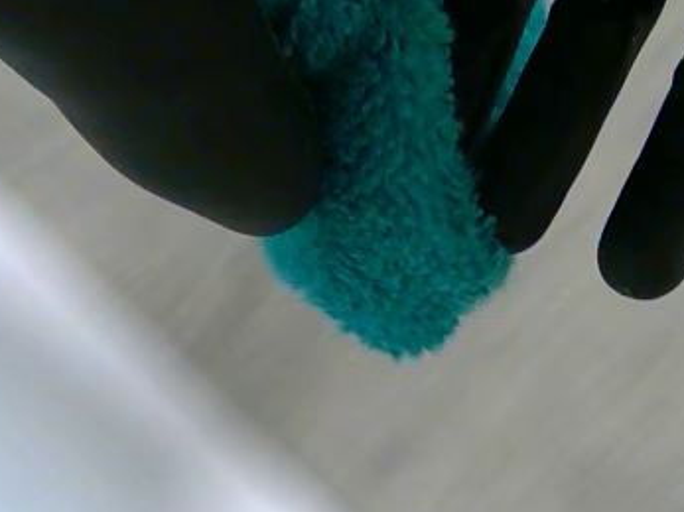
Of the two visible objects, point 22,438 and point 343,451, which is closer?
point 22,438

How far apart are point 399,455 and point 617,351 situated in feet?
0.585

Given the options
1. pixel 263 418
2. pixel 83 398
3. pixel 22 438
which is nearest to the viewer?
pixel 22 438

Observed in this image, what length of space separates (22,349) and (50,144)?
26.1 cm

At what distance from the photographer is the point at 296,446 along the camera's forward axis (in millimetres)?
606

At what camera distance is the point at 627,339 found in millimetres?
533

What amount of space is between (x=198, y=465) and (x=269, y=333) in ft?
0.419

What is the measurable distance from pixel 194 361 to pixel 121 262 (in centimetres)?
10.9

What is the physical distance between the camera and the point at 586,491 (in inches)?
20.89

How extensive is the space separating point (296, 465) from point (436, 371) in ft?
0.438

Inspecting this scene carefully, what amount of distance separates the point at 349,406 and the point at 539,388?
14.4 cm

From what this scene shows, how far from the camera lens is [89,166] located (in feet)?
2.287

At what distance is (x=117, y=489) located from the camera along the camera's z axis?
44.5 cm

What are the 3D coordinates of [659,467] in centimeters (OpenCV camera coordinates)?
(21.9, 14.7, 51.7)

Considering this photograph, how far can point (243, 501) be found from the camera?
0.535 m

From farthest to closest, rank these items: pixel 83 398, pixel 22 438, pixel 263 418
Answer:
pixel 263 418, pixel 83 398, pixel 22 438

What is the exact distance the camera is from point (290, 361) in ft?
2.019

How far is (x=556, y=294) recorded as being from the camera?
1.816ft

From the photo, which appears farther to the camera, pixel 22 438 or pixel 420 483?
pixel 420 483

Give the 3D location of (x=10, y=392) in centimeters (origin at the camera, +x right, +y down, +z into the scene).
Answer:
(-18.9, 7.9, 45.9)

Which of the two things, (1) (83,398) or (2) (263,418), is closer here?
(1) (83,398)

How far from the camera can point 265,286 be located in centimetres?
63.1

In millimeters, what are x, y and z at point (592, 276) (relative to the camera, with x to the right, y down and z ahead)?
(180, 15, 547)
